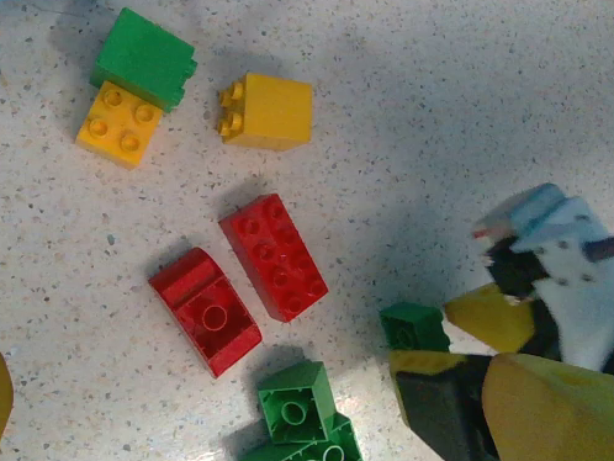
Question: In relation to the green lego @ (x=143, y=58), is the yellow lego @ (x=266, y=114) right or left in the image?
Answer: Right

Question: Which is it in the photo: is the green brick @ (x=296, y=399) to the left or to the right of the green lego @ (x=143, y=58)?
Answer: Right

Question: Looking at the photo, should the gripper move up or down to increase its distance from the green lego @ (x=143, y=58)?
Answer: Down

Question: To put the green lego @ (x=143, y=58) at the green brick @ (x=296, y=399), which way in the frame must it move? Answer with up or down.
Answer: Down

